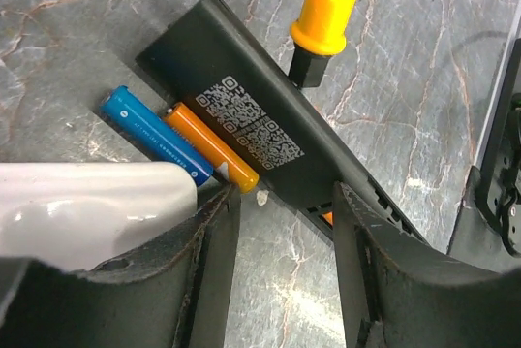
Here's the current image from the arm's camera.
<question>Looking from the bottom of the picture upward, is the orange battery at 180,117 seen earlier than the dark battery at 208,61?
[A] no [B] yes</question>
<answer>[B] yes</answer>
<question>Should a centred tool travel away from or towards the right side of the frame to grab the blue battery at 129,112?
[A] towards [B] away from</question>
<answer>[B] away from</answer>
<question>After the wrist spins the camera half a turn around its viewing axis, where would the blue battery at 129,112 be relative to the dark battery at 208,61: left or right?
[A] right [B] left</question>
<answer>[A] right</answer>
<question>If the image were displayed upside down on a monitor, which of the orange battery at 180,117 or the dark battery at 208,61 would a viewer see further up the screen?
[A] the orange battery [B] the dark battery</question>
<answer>[A] the orange battery</answer>
